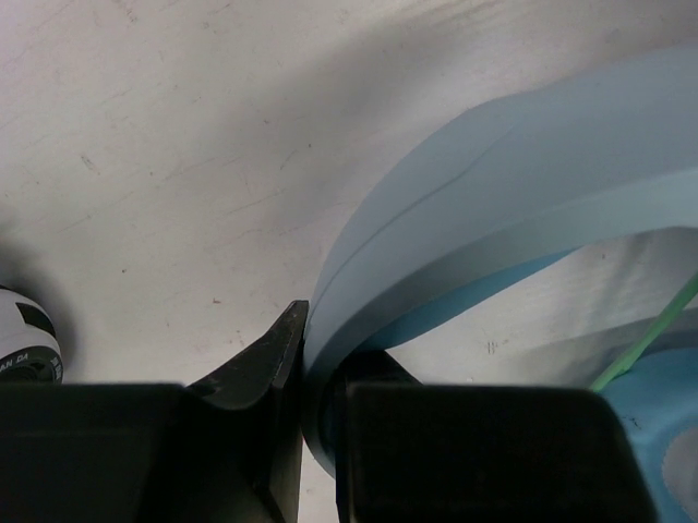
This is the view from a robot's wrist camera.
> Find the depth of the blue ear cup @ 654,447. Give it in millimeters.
about 152 millimeters
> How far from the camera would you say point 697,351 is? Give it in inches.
about 6 inches
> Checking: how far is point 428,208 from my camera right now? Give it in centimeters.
about 7 centimeters
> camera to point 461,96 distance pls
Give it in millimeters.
about 145 millimeters
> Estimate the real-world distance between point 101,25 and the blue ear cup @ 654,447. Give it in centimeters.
about 25 centimeters
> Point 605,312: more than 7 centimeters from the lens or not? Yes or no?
yes
